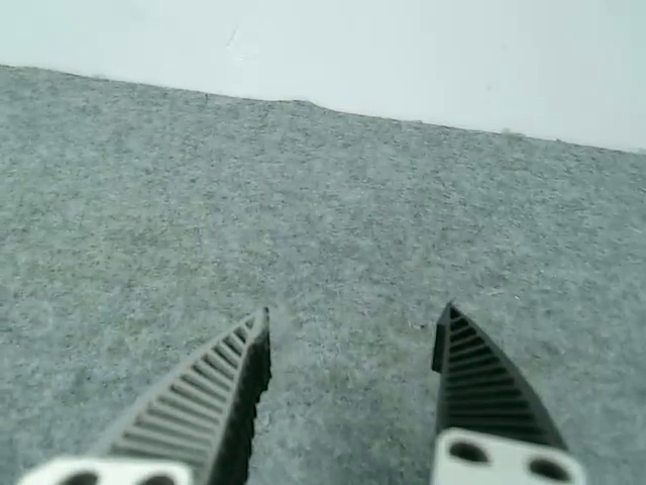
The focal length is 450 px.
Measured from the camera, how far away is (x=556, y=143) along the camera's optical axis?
15.12 inches

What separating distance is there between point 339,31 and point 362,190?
0.440ft

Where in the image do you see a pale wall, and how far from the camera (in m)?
(404, 51), 0.365 m

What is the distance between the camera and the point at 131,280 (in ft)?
0.870

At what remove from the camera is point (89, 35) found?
0.400m

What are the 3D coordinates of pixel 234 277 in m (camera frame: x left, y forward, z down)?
(0.051, 0.270, 0.020)

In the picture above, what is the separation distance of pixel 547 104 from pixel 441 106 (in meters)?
0.085

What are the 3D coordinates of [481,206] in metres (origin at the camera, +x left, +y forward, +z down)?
(-0.115, 0.325, -0.026)

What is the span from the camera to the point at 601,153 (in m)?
0.378

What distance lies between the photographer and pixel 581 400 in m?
0.228

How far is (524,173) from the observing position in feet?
1.162

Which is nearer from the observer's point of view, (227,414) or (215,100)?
(227,414)

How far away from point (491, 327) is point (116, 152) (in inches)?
11.48

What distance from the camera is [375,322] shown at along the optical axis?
25.3 cm

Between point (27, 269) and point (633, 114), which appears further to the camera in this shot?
point (633, 114)

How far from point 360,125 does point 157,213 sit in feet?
0.605

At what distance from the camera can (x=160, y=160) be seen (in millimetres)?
344

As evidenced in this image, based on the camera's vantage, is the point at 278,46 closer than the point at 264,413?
No
